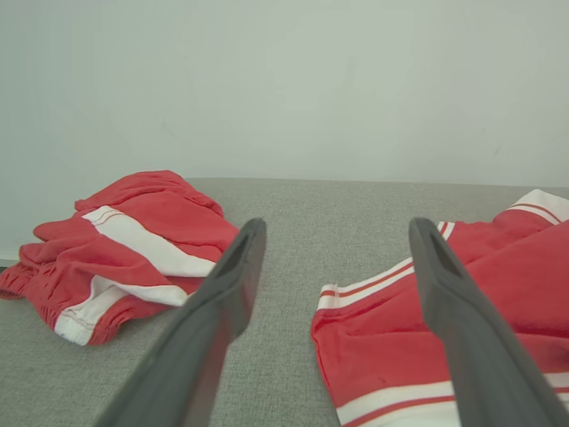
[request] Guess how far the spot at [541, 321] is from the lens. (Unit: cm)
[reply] 20.6 cm.
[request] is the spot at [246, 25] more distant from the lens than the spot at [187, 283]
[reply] Yes.
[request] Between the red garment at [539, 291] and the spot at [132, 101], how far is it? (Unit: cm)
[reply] 65.0 cm.
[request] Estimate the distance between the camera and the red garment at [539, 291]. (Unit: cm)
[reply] 22.2 cm.
